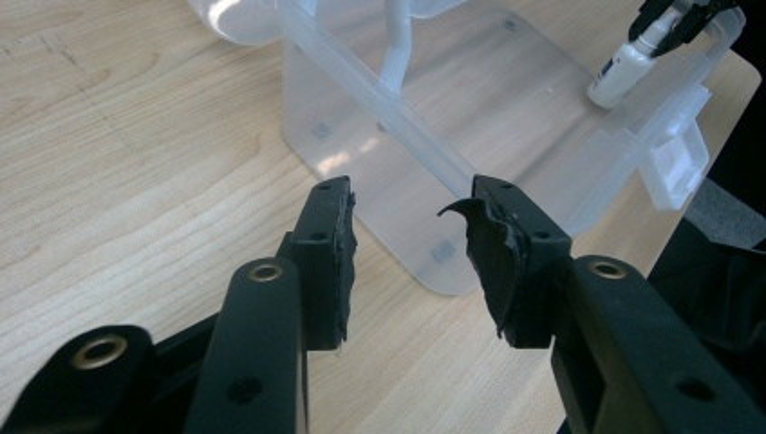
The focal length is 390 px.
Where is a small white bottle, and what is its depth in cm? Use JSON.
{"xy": [629, 66], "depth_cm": 32.7}
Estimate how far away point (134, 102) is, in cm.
25.1
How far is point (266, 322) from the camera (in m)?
0.062
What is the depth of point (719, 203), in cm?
131.0
